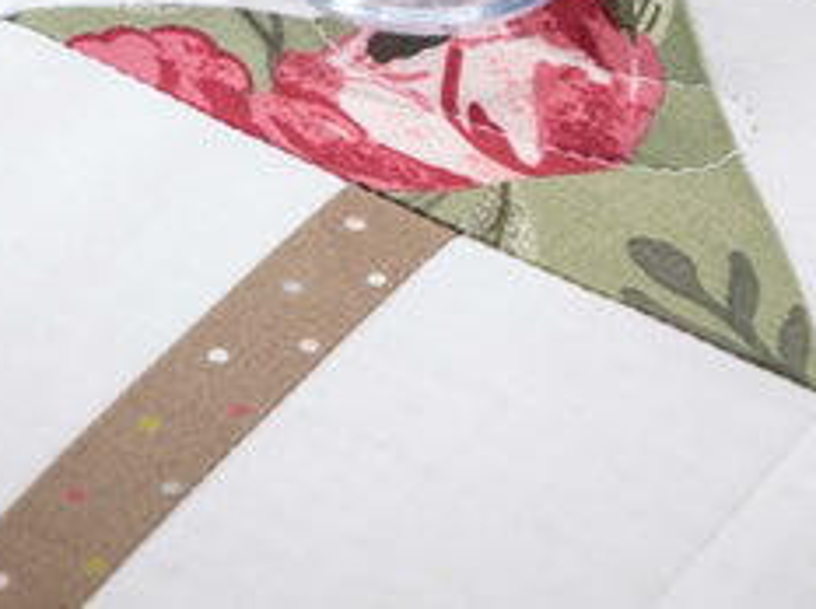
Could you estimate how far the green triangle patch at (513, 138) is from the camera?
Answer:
19 in
